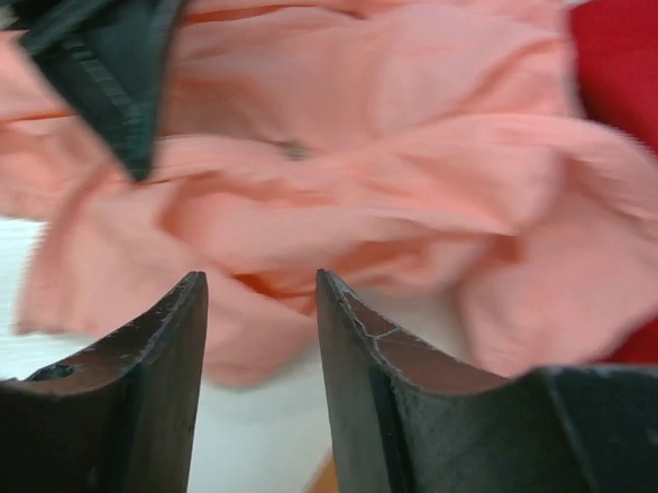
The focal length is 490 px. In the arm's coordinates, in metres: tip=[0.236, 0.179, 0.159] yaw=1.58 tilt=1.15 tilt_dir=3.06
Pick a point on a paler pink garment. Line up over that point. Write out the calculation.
Paler pink garment: at (382, 155)
Spot straight below the gripper: (226, 307)
Offset right in the picture ≈ 0.082 m
Offset up in the picture ≈ 0.080 m
Picture right, in the arm's axes = (cos(yaw), sin(yaw)) = (cos(1.58), sin(1.58)) = (-0.009, 1.000)
Picture up, in the arm's axes = (-sin(yaw), cos(yaw)) = (-1.000, -0.009)
Move = offset right * picture right + offset up * picture up = 0.082 * (-0.009, 1.000) + 0.080 * (-1.000, -0.009) = (-0.081, 0.081) m
Target = tip + move = (0.236, 0.179) + (-0.081, 0.081) = (0.155, 0.260) m
Length of the move = sqrt((-0.081)^2 + 0.081^2) = 0.115 m
Lined up before moving (within 0.02 m)? 0.115 >= 0.02, so no
